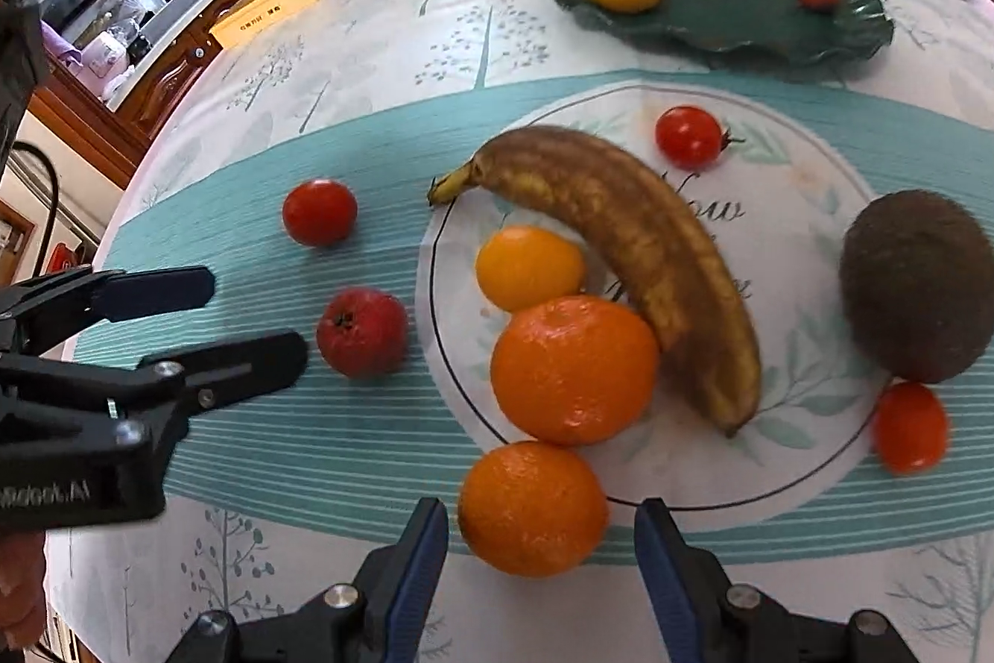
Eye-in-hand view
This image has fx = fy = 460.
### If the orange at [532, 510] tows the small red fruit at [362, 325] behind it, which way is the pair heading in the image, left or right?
right

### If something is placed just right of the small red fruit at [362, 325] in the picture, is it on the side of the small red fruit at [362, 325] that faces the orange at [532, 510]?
yes

